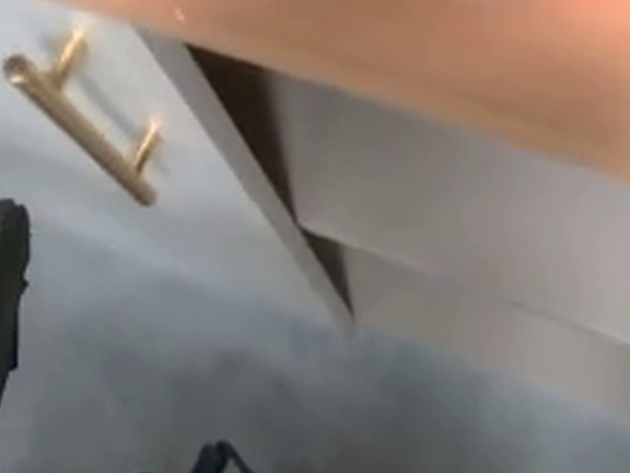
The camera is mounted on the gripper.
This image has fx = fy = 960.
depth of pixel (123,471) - 40.1 inches.
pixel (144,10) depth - 10.8 inches.
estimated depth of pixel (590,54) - 9.7 inches.
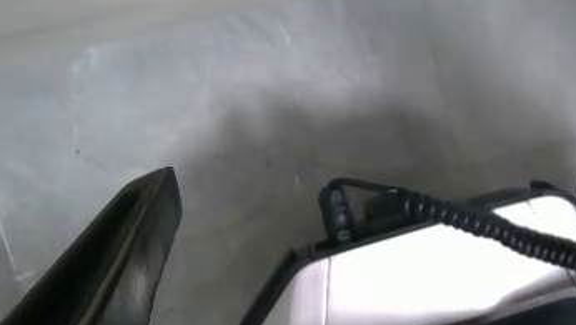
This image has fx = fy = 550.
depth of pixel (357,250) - 16.8 inches.
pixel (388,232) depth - 17.1 inches.
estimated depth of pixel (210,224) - 25.8 inches.
